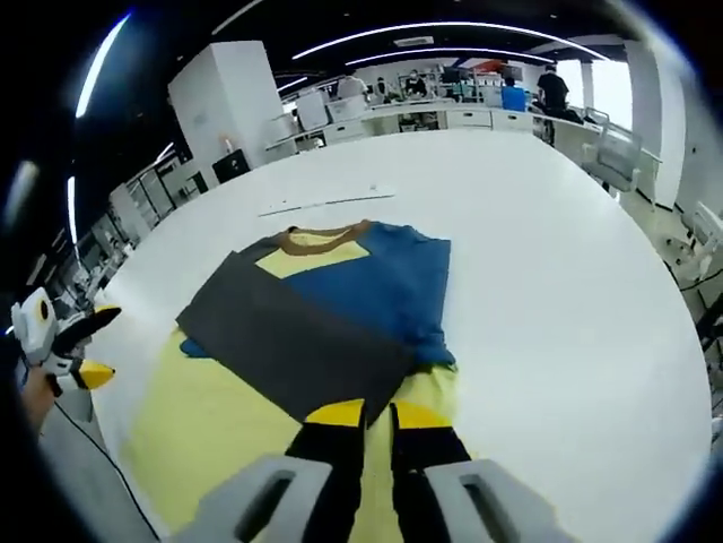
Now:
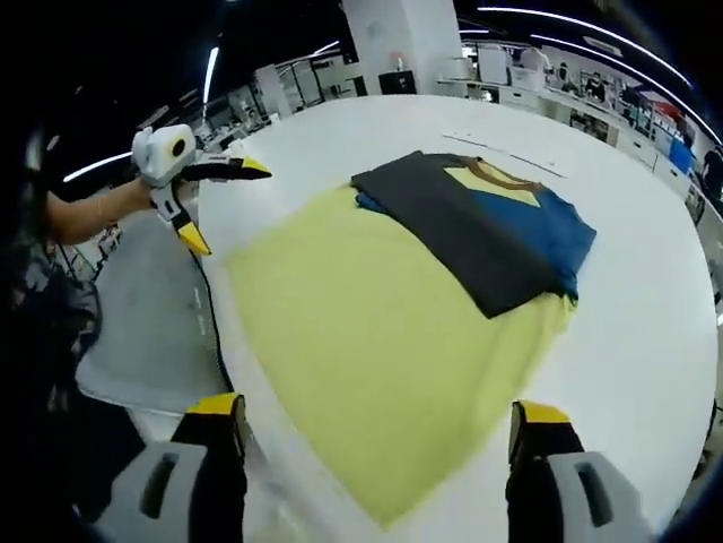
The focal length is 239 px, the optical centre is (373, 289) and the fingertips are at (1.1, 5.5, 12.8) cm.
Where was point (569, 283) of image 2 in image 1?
[434, 348]
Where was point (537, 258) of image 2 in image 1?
[378, 334]
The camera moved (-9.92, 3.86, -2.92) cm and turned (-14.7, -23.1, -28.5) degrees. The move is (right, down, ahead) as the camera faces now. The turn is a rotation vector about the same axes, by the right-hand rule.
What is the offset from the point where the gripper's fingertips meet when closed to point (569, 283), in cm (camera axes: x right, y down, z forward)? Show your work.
Match in image 1: (434, 348)
Lens distortion: too large to triangulate
Depth ≈ 16.9 cm
Right of the camera ≈ 18.5 cm
Down from the camera ≈ -0.6 cm
From the fingertips = (right, down, depth) − fingertips = (18.5, -0.6, 16.9) − (1.1, 5.5, 12.8) = (17.4, -6.1, 4.1) cm
Between the fingers? no
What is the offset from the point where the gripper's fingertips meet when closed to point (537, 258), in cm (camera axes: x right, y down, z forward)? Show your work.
Match in image 1: (378, 334)
Lens distortion: too large to triangulate
Depth ≈ 20.0 cm
Right of the camera ≈ 16.6 cm
Down from the camera ≈ -3.2 cm
From the fingertips = (right, down, depth) − fingertips = (16.6, -3.2, 20.0) − (1.1, 5.5, 12.8) = (15.5, -8.7, 7.2) cm
Between the fingers? no
